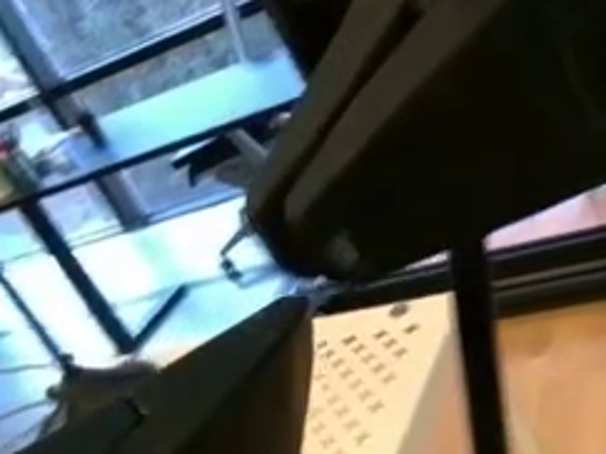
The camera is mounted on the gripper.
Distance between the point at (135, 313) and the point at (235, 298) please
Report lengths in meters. 0.55
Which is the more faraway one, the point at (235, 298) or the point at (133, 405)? point at (235, 298)
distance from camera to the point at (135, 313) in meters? 3.39
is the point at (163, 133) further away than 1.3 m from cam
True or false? true
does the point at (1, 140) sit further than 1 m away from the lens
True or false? true
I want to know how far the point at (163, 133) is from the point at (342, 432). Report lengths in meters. 2.06
